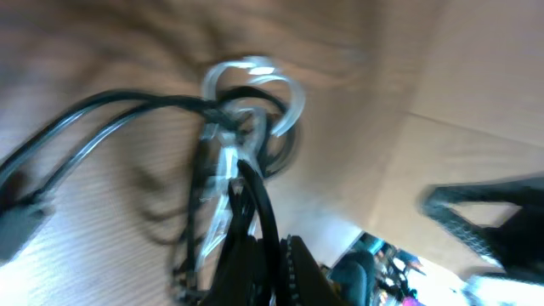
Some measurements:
[request] How far away from the viewer does the spot at (294,196) sit?
[reply] about 360 mm
[request] I'm wondering how far the spot at (279,64) is from the spot at (294,196).
[reply] about 182 mm
[request] The spot at (375,123) — depth?
[reply] about 549 mm
[request] Distance of the spot at (365,291) from the lens?
[reply] about 1616 mm
[request] how far the spot at (517,254) from the spot at (365,291)
[reply] about 1672 mm
